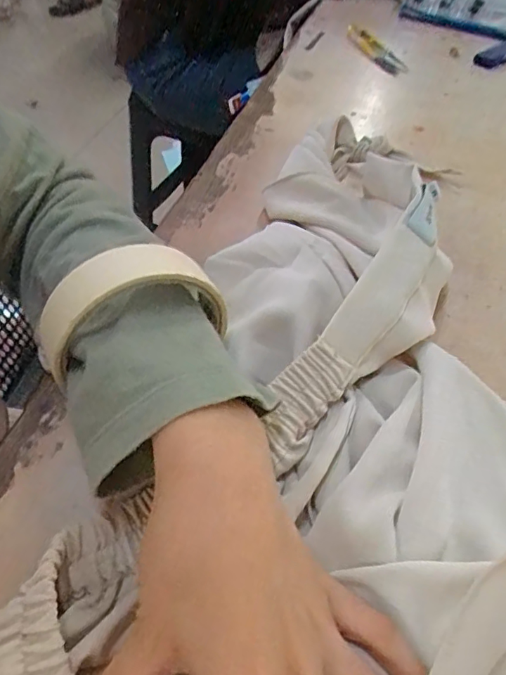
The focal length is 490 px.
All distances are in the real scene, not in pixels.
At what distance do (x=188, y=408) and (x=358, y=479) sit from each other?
9.0 centimetres

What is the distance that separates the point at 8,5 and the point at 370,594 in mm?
2890

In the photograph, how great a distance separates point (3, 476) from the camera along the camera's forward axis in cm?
24.4

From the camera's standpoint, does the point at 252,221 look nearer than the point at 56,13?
Yes

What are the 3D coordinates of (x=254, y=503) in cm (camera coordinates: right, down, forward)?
(0.0, 5.9, 17.6)

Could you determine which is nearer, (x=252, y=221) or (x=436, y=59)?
(x=252, y=221)

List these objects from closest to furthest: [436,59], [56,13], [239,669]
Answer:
[239,669]
[436,59]
[56,13]

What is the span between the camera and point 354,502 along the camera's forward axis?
0.22m

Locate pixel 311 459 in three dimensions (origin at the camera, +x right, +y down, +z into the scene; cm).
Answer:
(2.8, 5.8, 23.4)

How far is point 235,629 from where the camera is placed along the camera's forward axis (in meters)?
0.16

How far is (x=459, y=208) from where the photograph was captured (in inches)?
14.44

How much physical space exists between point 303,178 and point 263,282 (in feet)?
0.33

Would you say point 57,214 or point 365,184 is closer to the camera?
point 57,214

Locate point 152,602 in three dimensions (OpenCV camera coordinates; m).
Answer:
(-0.035, 0.093, 0.172)

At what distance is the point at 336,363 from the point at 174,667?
14.3 centimetres

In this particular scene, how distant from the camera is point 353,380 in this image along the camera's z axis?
25.7 cm

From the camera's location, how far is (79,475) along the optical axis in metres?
0.24

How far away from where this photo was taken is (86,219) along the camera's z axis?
268 mm

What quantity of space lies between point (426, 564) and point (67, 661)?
0.14 metres

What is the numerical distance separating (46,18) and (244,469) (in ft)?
9.19

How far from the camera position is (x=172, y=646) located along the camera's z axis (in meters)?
0.17

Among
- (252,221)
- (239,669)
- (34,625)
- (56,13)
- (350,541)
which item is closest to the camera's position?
(239,669)

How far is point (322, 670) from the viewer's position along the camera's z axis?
17.5 cm
